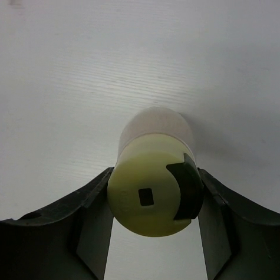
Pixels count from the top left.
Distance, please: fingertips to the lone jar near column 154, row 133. roughly 1.1 inches
